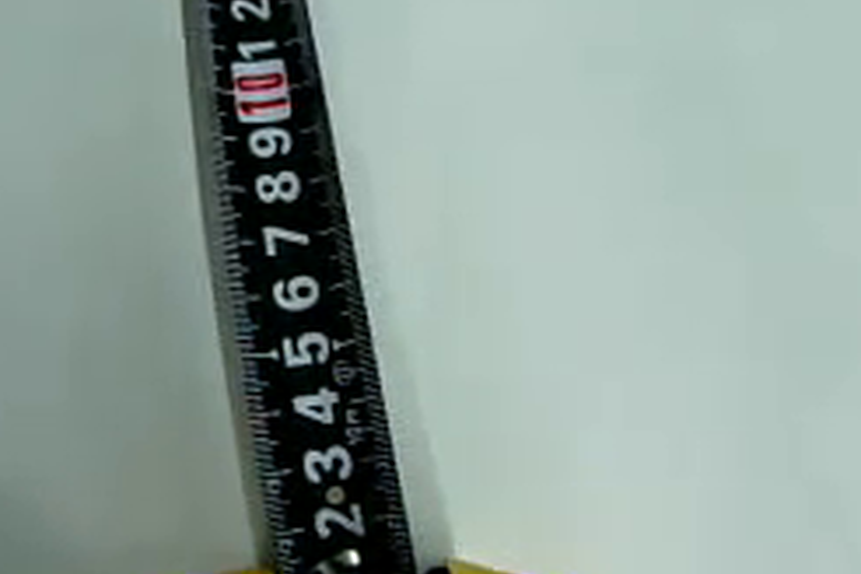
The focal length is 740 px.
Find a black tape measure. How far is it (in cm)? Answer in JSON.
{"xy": [295, 323], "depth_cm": 12.0}
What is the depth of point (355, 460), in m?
0.113
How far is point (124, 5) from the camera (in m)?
0.162
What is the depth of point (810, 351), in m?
0.139
